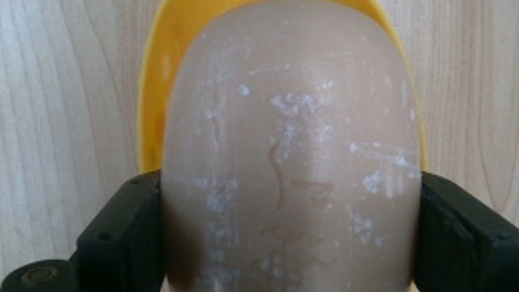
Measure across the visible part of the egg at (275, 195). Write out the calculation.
Physical size ≈ 5.4 cm
Edges: (163, 195), (418, 195)
Size in the image = 418 - 163 = 255 px
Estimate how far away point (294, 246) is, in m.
0.074
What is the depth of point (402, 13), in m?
0.154
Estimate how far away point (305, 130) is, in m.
0.071
